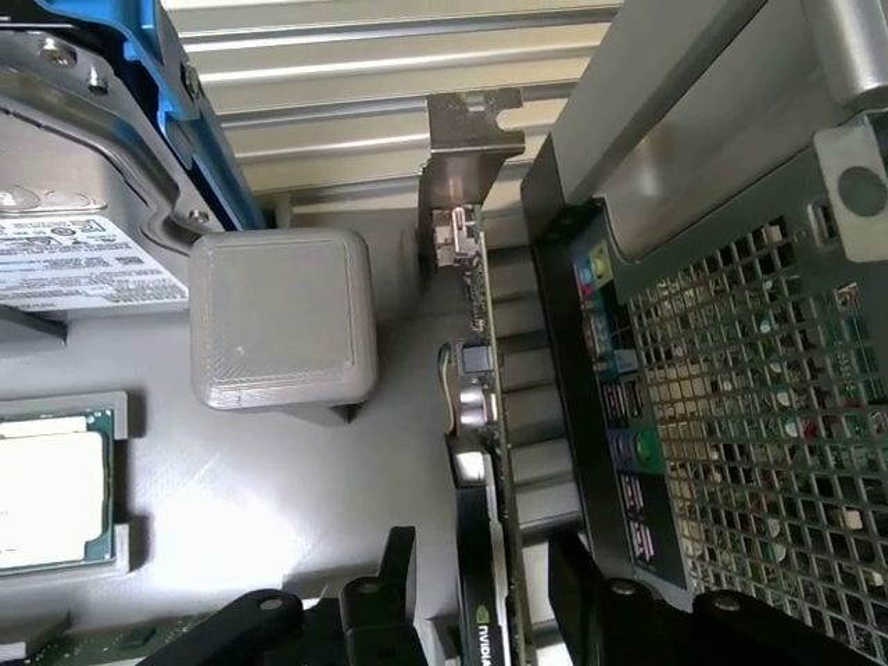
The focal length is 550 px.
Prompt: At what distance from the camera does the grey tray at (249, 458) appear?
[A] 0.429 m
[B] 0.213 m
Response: B

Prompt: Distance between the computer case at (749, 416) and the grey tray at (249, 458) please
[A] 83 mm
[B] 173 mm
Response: B

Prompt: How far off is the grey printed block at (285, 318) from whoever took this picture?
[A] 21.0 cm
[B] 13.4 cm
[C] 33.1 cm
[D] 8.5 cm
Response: D

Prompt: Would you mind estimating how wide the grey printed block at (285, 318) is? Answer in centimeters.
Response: 2.8 cm.

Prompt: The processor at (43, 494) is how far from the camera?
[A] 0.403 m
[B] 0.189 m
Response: B

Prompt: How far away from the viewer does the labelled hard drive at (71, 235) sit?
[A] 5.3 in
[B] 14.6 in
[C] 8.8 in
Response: A

